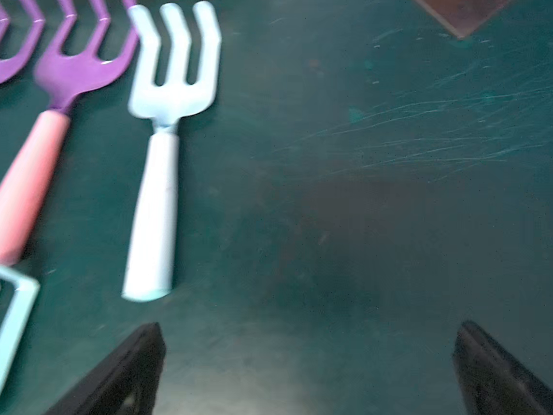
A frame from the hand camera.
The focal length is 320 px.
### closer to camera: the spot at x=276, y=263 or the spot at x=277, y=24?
spot at x=276, y=263

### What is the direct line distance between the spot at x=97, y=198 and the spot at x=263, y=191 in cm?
12.5

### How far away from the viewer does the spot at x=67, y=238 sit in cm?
25.0

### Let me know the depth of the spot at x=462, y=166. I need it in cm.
23.6

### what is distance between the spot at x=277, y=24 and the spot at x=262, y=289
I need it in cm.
21.5

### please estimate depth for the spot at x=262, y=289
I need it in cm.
22.8

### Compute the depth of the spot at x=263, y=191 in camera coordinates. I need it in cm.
24.5

